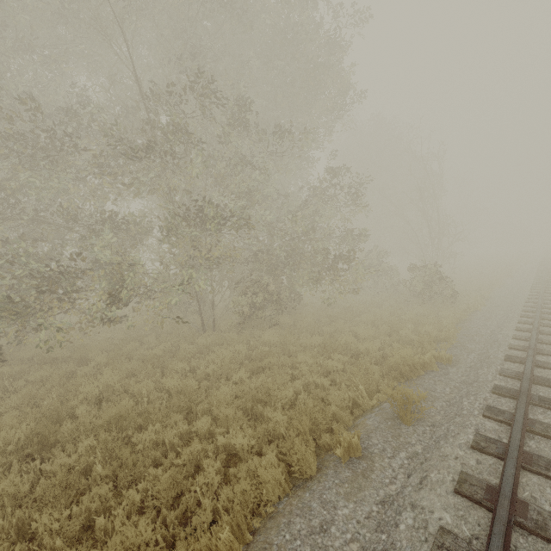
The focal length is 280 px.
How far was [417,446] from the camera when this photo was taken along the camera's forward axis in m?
4.41

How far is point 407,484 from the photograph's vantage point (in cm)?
370

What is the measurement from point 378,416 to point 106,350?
368 inches

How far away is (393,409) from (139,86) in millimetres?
10164

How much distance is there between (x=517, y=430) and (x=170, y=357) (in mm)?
9115

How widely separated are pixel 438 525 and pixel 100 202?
47.3ft

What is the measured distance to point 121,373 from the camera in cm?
761

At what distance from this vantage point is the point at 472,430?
14.8 feet

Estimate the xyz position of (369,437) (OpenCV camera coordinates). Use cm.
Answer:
(160, 275, 467)

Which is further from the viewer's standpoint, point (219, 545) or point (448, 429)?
point (448, 429)

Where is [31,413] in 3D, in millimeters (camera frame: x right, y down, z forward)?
(-5105, 2890, 5762)

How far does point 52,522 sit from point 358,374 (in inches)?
237

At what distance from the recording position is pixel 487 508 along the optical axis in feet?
10.4

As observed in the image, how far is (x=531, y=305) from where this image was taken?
11.8 meters

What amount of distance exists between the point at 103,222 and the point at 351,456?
10130 mm

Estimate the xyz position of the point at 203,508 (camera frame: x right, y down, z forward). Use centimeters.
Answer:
(-95, 307, 363)

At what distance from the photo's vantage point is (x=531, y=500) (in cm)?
329

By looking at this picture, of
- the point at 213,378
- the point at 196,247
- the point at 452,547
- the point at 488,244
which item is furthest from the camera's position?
the point at 488,244

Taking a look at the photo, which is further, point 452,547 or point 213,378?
point 213,378

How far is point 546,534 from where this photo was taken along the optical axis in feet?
9.38

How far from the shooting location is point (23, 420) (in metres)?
5.52

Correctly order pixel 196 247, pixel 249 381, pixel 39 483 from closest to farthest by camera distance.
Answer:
1. pixel 39 483
2. pixel 249 381
3. pixel 196 247

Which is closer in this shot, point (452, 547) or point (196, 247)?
point (452, 547)
